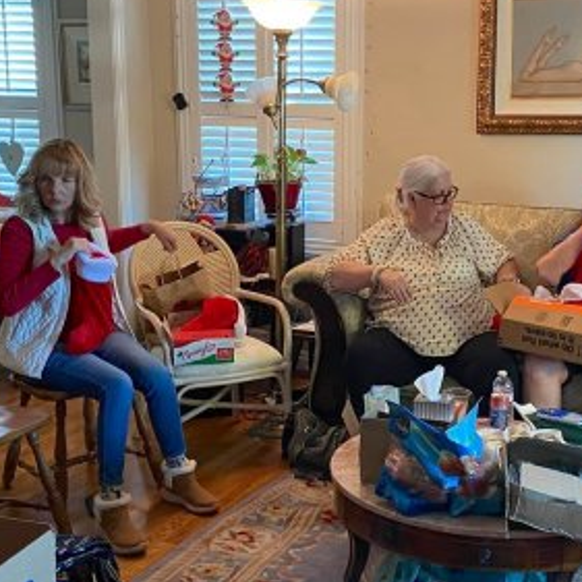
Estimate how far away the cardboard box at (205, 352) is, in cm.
358.8
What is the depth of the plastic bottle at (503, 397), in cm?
275.6
